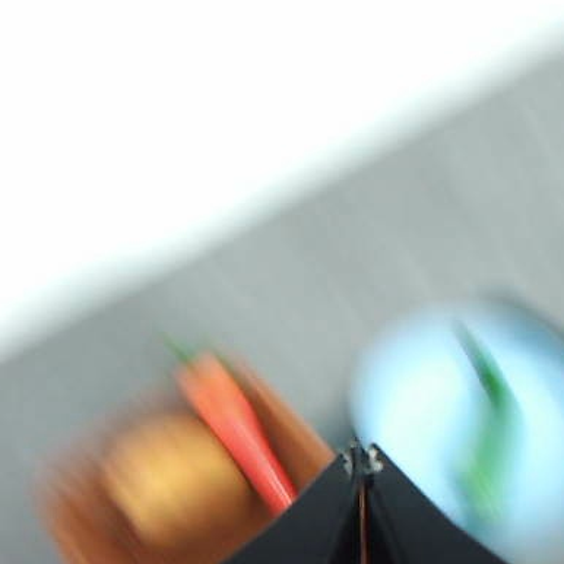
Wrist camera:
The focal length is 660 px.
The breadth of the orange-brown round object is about 8.8 centimetres.
